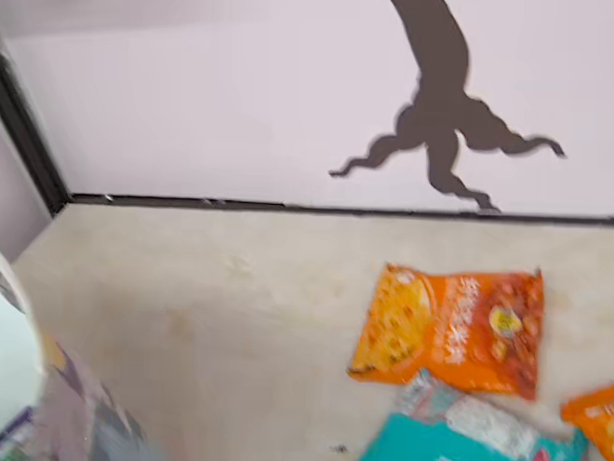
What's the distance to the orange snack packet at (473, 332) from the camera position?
0.53 metres
